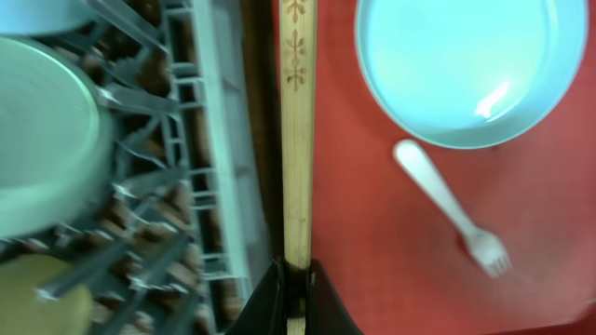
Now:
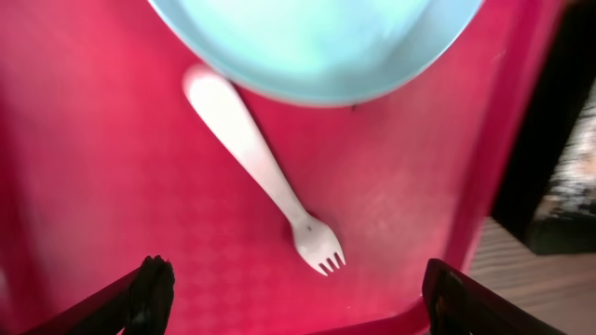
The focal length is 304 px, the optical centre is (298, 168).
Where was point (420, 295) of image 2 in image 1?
[588, 302]
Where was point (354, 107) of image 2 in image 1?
[494, 148]
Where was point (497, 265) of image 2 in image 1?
out of view
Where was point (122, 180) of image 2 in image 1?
[361, 209]
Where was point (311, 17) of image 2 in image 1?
[460, 101]
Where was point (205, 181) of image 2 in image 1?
[406, 207]
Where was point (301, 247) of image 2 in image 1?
[474, 250]
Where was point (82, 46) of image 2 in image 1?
[344, 138]
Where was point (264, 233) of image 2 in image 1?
[445, 241]
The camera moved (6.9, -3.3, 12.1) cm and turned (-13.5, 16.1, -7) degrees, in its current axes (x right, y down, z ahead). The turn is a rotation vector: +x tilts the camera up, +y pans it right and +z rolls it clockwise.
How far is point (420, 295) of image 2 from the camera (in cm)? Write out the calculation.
In image 1: (588, 302)
Lens distortion: small
Corrected for the turn = (588, 302) rotated by (13.5, -16.1, 7) degrees = (434, 229)
Parallax in y = 229 - 295 = -66 px
Pixels from centre = 229 - 168 = 61 px
Depth = (focal length · move down - pixels from centre · move ahead) / parallax = (304 · (-3.3) - 61 · 12.1) / (-66) = (-1003.2 - 738.1) / (-66) = -1741.3 / (-66) = 26.4 cm
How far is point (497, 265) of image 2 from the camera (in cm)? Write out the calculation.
In image 1: out of view, so can't triangulate
Depth ≈ 28.4 cm
